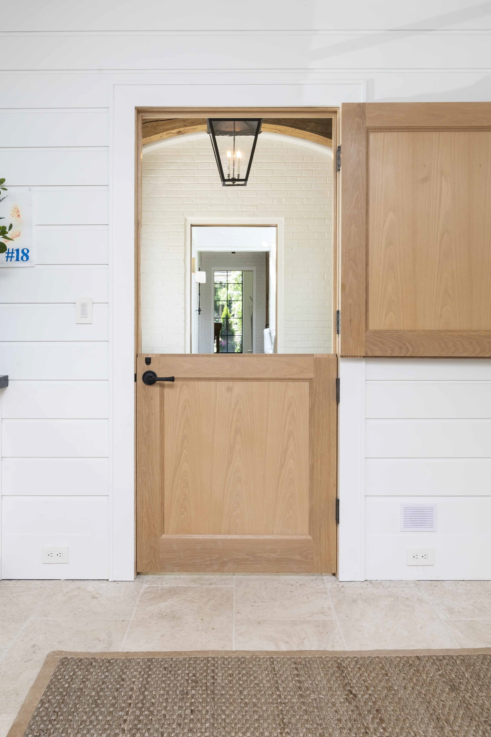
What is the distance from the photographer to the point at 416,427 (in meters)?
2.37

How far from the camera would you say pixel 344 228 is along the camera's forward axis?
7.47ft

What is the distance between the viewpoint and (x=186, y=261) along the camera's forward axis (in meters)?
2.35

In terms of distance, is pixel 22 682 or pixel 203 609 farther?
pixel 203 609

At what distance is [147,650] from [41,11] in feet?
8.81

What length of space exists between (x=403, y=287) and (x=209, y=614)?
5.29 ft

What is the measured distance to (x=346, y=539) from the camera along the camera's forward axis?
2373 millimetres

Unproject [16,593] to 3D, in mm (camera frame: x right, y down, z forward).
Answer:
(-1006, 991, 2274)

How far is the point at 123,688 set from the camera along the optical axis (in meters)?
1.62

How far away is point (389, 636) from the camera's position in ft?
6.33

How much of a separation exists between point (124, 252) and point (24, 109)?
2.54ft

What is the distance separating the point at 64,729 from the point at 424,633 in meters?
1.29

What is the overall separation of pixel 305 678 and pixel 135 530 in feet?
3.46

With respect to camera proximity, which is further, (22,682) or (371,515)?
(371,515)

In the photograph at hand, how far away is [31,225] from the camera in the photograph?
7.70 ft

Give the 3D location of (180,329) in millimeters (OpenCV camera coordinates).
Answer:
(-300, -180, 2397)

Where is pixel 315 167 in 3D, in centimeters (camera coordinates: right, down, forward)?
(32, -93, 239)

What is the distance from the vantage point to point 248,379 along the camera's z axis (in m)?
2.40

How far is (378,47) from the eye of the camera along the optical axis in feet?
7.54

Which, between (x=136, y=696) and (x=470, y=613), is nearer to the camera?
(x=136, y=696)

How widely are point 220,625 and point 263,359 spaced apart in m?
1.13
